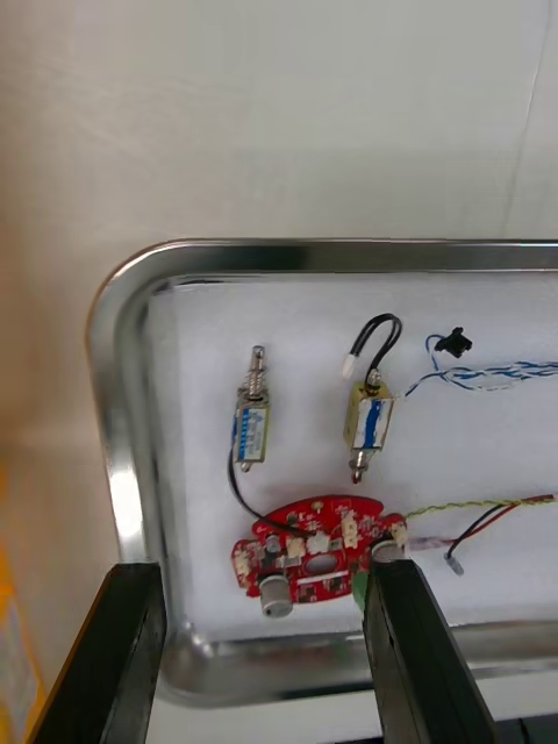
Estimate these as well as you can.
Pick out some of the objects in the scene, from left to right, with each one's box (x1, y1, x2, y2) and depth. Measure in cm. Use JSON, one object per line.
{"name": "silver metal tray", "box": [87, 239, 558, 707], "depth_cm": 25.6}
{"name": "red circuit board", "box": [231, 495, 405, 603], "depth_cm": 24.6}
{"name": "small metal solenoid", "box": [234, 345, 271, 472], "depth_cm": 19.2}
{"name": "small metal solenoid", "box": [343, 313, 402, 484], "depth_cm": 20.0}
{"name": "blue white twisted wire", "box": [405, 335, 558, 396], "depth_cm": 21.7}
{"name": "yellow green twisted wire", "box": [406, 499, 551, 520], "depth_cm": 24.6}
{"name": "black wire connector", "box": [435, 327, 473, 358], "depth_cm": 20.3}

